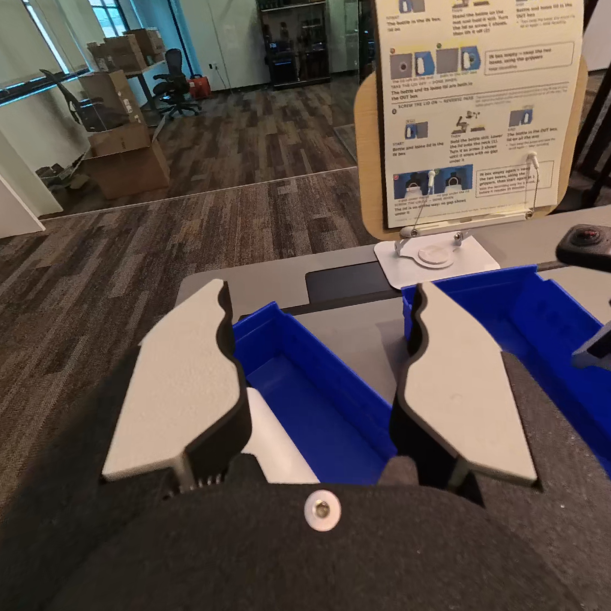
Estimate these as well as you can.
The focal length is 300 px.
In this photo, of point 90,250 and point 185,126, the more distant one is point 185,126.
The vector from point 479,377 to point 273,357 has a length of 1.5 feet.
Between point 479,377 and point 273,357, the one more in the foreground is point 479,377.
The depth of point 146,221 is 8.4 feet.
